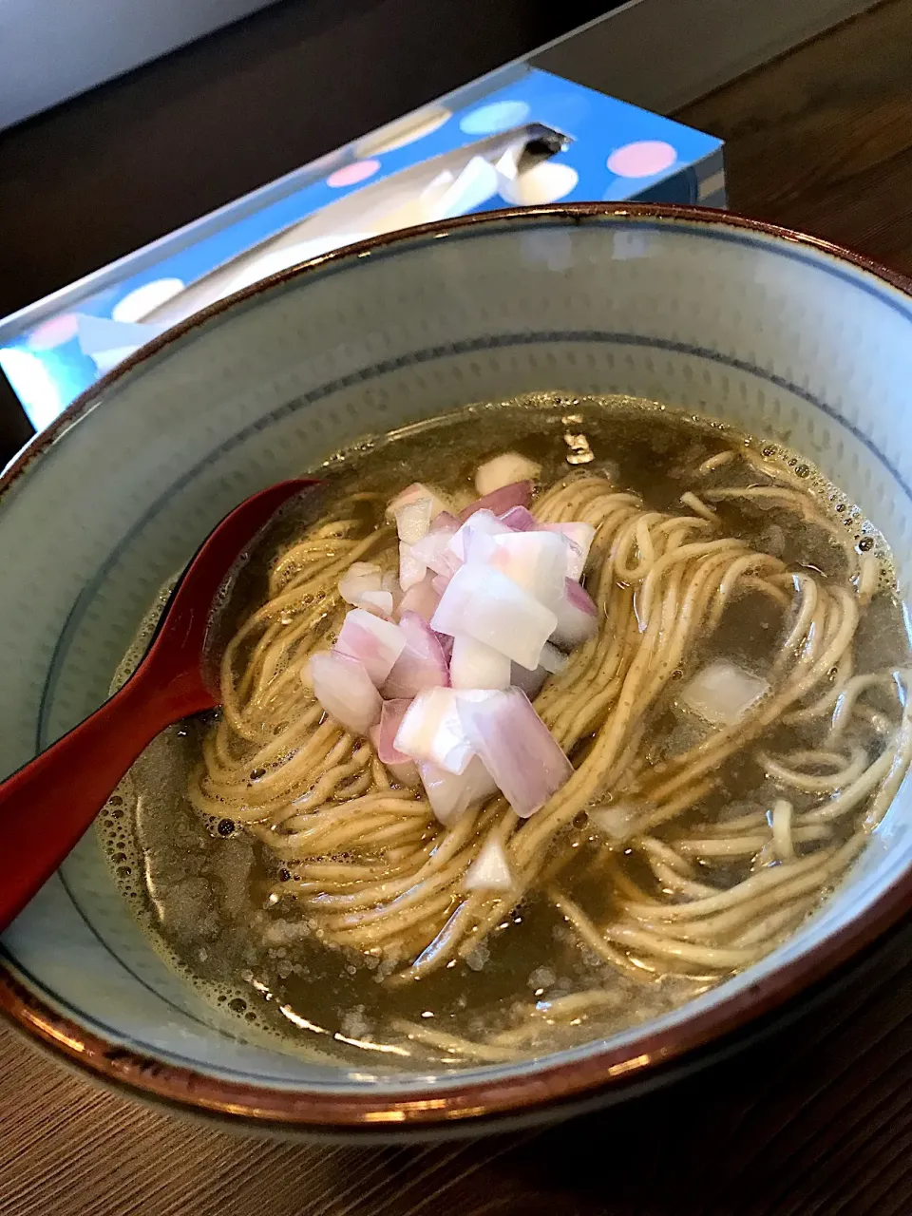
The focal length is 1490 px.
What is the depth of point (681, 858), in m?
0.24
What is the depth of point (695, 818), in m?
0.25
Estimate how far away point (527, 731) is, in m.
0.25
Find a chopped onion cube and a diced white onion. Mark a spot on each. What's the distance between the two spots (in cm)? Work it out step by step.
Chopped onion cube: pixel (494, 615), depth ~ 25.1 cm
Diced white onion: pixel (516, 748), depth ~ 24.6 cm
Offset across the image ~ 2.2 cm
Depth offset = 25.1 - 24.6 = 0.5 cm
Distance = sqrt(offset across the image**2 + depth offset**2) = sqrt(2.2**2 + 0.5**2) = 2.3 cm
